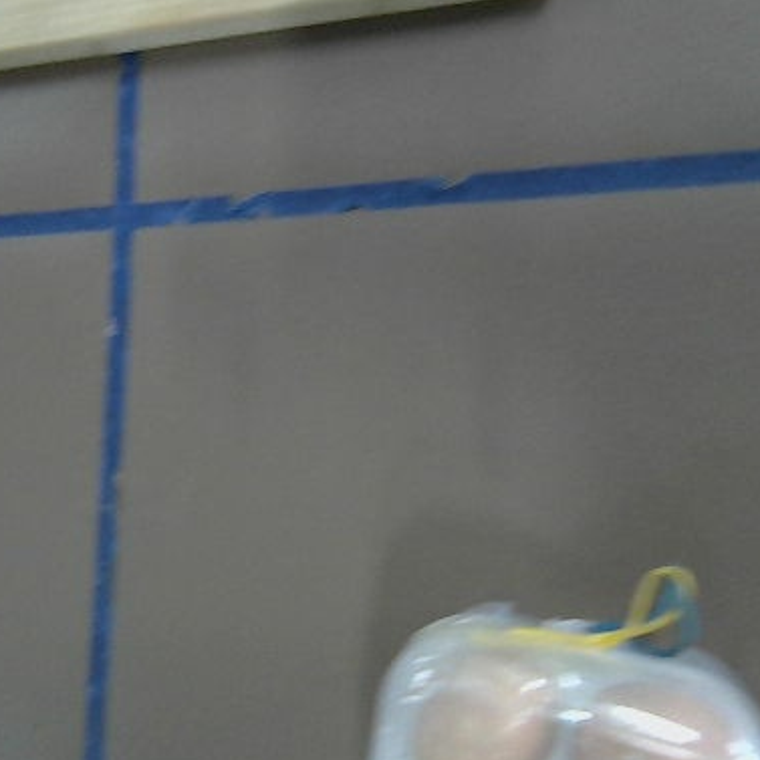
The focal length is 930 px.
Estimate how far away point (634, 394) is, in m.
0.29
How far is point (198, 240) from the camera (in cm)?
36.4
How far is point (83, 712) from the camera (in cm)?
37.6
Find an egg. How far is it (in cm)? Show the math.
Location: (484, 726)
Endpoints: (414, 728), (553, 728)
Size in pixels = 553 - 414 = 139 px
Actual size ≈ 3.9 cm
Distance from the camera = focal length · actual size / size in pixels = 930 · 3.9 / 139 = 26.1 cm
